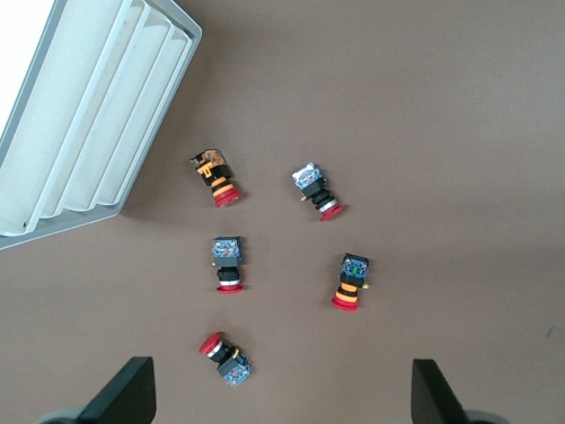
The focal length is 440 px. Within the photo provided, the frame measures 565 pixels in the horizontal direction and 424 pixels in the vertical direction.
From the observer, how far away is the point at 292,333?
0.65m

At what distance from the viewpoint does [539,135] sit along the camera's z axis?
0.57 metres

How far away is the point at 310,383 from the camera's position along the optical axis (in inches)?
25.73

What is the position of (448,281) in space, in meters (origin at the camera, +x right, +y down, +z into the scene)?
(0.238, 0.100, 0.611)

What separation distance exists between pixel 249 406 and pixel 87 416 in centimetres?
60.3

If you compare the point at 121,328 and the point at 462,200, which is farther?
the point at 121,328

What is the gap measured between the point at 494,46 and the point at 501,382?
480mm

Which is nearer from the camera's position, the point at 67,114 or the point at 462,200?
the point at 67,114

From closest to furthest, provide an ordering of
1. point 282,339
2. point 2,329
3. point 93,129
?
1. point 93,129
2. point 282,339
3. point 2,329

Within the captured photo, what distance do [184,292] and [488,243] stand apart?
44.6 centimetres

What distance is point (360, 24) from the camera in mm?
577

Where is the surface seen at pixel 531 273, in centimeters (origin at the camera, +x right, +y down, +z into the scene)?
(35.5, 8.8, 59.7)

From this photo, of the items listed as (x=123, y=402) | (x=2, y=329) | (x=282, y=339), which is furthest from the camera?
(x=2, y=329)

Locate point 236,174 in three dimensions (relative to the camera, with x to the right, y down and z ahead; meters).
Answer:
(-0.064, -0.053, 0.622)

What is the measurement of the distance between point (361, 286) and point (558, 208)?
0.974 feet

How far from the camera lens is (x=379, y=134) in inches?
23.39

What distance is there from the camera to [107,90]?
1.502ft

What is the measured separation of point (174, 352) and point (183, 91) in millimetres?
384

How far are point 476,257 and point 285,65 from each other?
0.38m

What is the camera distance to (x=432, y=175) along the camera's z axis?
594 millimetres

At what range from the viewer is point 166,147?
627mm

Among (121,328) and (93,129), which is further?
(121,328)

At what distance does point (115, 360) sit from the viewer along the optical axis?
2.233ft
